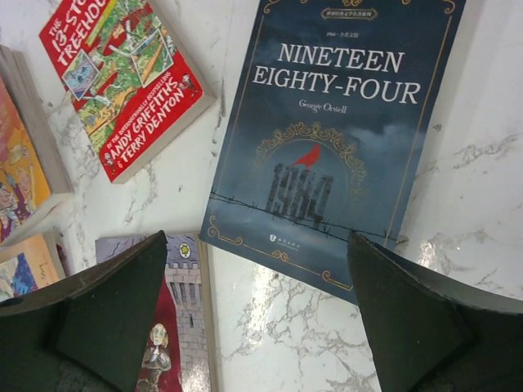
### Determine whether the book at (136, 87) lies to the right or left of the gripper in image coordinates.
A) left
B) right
A

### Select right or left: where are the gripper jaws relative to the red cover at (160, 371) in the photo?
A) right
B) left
A

